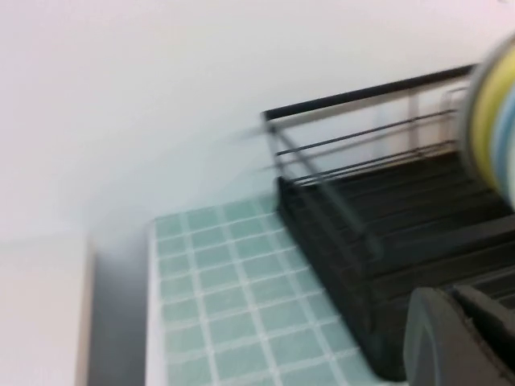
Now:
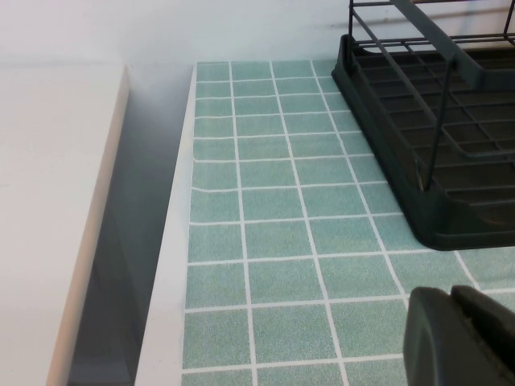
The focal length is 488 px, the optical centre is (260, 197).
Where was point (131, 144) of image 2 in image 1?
[101, 302]
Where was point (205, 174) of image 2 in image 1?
[175, 342]
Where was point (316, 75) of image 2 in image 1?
[261, 214]
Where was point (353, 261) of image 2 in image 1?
out of view
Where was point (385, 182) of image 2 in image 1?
[338, 317]
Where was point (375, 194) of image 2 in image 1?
[331, 332]
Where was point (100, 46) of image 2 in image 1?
[60, 224]
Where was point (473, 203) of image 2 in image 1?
hidden
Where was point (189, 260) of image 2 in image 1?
out of view
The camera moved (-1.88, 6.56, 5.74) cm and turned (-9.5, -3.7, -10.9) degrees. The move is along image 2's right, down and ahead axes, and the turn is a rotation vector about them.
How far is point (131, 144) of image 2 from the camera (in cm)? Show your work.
Same point in image 1: (101, 302)
Lens distortion: small
With the camera's turn undone = (101, 302) rotated by (9.5, 3.7, 10.9) degrees = (129, 191)
Shift in y = 191 - 144 = 47 px
Pixels from centre = 191 - 197 = -6 px
Depth = (focal length * move down - pixels from centre * move ahead) / shift = (488 * 6.56 - (-6) * 5.74) / 47 = (3201.28 - (-34.44)) / 47 = 3235.72 / 47 = 68.8 cm
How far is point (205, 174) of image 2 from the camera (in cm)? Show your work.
Same point in image 1: (175, 342)
Lens distortion: small
With the camera's turn undone = (175, 342) rotated by (9.5, 3.7, 10.9) degrees = (192, 242)
Shift in y = 242 - 174 = 68 px
Pixels from centre = 242 - 197 = 45 px
Depth = (focal length * move down - pixels from centre * move ahead) / shift = (488 * 6.56 - 45 * 5.74) / 68 = (3201.28 - 258.3) / 68 = 2942.98 / 68 = 43.3 cm
